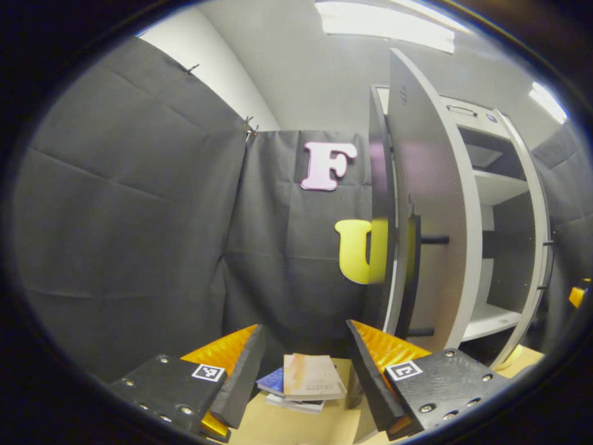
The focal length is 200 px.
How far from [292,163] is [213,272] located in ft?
2.423

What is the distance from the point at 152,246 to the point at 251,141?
2.943ft

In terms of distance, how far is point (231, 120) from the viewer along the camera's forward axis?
0.955 meters

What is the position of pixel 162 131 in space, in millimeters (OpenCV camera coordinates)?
(-528, -409, 567)

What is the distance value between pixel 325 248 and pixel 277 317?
43.0 cm

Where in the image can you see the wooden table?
[280, 426]

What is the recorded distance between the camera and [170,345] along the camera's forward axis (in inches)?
20.88

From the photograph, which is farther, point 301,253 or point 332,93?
point 332,93

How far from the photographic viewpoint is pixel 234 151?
1.005 metres

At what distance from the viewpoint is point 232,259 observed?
0.905 metres

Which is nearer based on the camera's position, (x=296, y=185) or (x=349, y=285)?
(x=349, y=285)

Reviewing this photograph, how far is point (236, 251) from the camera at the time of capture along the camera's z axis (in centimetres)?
91.2

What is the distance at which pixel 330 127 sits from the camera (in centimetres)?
283.4

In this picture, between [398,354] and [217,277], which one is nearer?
[398,354]

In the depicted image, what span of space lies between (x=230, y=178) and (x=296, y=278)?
0.659m

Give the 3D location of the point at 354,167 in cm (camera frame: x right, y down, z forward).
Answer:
(28.6, -31.3, 91.9)

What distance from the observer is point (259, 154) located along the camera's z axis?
1.066 metres

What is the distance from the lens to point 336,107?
7.490 feet
